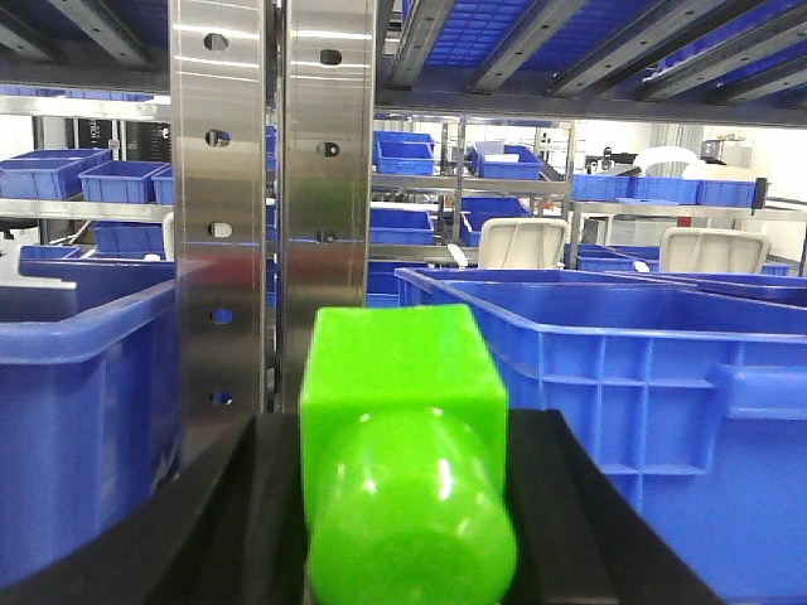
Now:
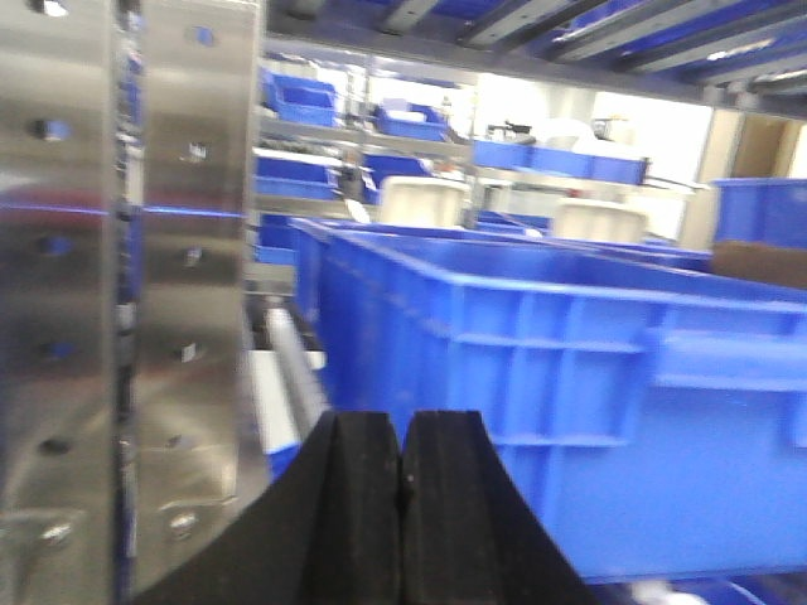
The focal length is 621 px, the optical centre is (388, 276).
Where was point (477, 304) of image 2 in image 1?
[559, 348]
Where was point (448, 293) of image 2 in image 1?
[534, 338]
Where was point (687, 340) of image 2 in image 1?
[759, 376]
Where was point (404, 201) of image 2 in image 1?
[502, 241]
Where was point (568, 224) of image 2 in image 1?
[675, 256]
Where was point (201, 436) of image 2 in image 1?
hidden
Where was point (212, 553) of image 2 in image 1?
on the gripper
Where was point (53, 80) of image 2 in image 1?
[222, 194]
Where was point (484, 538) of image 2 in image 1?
on the gripper
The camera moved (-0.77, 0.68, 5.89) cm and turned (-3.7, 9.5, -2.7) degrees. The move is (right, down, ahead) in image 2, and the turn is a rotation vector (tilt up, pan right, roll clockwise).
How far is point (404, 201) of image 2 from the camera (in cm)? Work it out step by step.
In image 1: (502, 241)
Lens distortion: small
Corrected for the turn = (502, 241) rotated by (3.7, -9.5, 2.7) degrees = (401, 204)
Shift in x = 401 - 404 = -3 px, too small to triangulate
Depth ~ 214.2 cm
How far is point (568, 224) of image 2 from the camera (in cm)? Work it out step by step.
In image 1: (675, 256)
Lens distortion: small
Corrected for the turn = (675, 256) rotated by (3.7, -9.5, 2.7) degrees = (560, 228)
Shift in x = 560 - 568 = -8 px, too small to triangulate
Depth ~ 239.6 cm
